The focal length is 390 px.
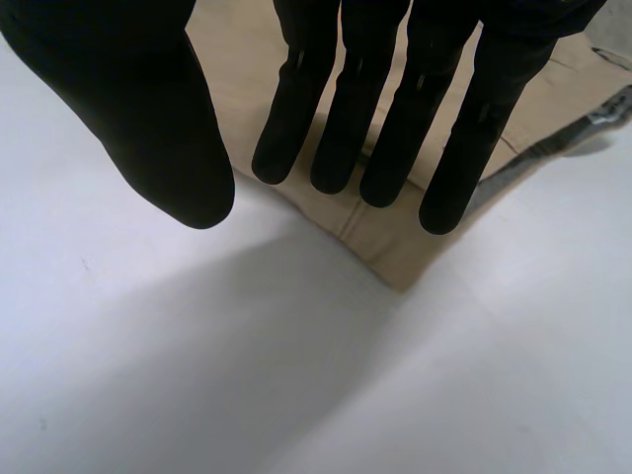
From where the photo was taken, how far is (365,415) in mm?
165

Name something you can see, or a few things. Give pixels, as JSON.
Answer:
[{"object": "shorts", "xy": [394, 247]}]

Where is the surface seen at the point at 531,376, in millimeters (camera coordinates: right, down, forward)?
(109, 71, 192)

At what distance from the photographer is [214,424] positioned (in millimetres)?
152

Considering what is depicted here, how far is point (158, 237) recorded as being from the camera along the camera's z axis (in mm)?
185

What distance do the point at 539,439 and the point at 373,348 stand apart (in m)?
0.088

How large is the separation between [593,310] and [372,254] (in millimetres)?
144

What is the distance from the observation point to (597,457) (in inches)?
7.12

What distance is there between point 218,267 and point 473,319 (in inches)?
5.15

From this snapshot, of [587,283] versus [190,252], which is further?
[587,283]

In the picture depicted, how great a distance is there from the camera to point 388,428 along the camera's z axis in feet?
0.541

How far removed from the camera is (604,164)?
34.1cm

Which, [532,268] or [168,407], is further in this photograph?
[532,268]

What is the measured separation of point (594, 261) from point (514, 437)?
144 millimetres

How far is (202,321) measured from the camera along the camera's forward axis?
171 millimetres

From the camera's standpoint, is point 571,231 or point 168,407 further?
point 571,231

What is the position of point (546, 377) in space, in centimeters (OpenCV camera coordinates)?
(11.8, 7.3, 19.4)

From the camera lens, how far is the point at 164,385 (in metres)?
0.155
